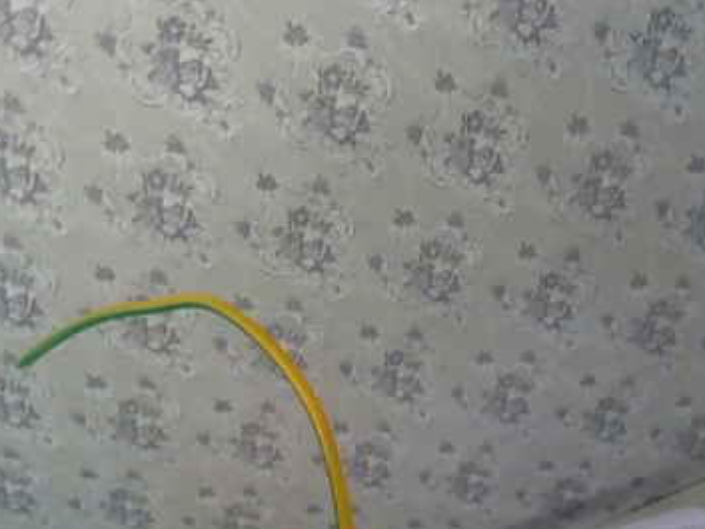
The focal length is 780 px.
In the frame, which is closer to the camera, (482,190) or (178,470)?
(482,190)

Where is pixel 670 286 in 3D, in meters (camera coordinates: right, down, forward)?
(0.218, 0.015, 0.535)

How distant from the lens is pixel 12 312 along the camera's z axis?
0.48 metres

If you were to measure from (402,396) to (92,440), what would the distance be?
221 mm

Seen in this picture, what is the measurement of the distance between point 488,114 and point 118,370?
0.29 meters

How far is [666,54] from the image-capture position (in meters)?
0.45

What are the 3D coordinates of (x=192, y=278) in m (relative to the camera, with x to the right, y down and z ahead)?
(-0.099, 0.009, 0.484)

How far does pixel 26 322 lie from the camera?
19.13 inches

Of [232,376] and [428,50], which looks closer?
[428,50]

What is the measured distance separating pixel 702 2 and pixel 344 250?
0.25m

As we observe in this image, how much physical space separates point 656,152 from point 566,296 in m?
0.11

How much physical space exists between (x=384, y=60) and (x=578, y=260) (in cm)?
19.0

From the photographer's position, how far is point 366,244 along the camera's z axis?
487mm

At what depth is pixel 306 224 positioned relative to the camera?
1.558 ft

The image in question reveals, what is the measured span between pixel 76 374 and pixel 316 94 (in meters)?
0.25

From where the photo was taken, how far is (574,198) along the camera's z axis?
19.23 inches

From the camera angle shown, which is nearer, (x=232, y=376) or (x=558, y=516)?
(x=232, y=376)

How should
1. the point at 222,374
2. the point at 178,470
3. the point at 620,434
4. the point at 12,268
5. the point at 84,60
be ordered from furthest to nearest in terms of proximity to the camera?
the point at 620,434 → the point at 178,470 → the point at 222,374 → the point at 12,268 → the point at 84,60

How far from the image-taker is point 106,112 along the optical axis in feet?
1.39

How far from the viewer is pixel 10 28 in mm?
395

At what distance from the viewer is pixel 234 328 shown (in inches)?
20.00

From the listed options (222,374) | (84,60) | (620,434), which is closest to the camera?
(84,60)

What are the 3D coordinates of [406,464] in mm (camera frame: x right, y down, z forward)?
(41, 153, 593)
